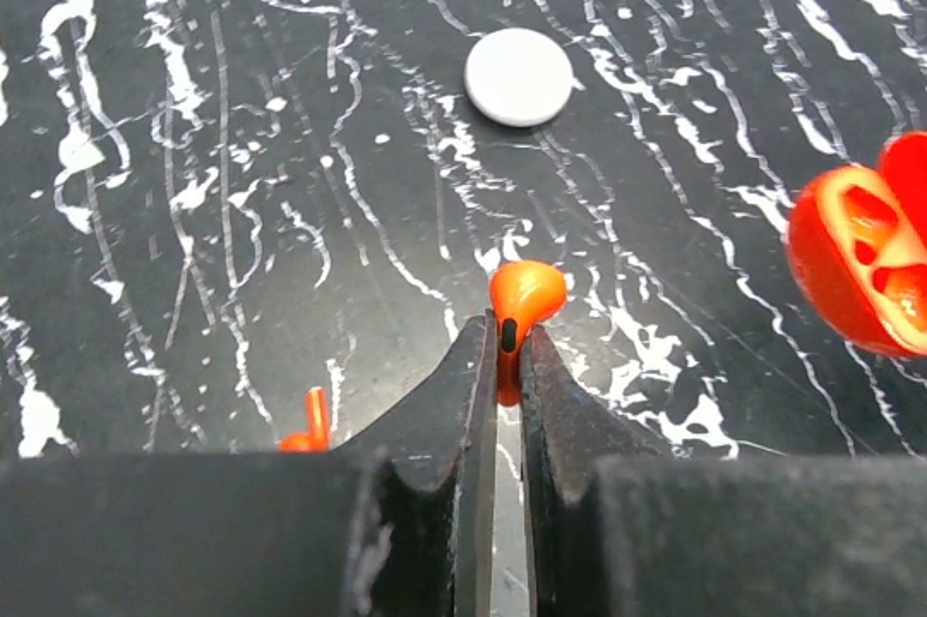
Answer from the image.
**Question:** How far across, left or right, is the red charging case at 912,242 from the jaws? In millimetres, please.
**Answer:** From here, 97 mm to the right.

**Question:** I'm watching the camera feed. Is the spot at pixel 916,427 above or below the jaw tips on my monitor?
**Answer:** In the 2D image, the spot at pixel 916,427 is below the jaw tips.

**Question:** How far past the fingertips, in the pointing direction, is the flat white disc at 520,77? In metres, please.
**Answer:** The flat white disc at 520,77: 0.183 m.

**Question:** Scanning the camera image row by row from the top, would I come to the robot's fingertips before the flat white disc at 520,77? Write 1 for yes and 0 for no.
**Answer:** 0.

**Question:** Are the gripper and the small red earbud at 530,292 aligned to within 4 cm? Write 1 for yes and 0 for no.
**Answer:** 1

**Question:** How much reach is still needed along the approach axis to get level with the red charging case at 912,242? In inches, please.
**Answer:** Roughly 1.0 in.

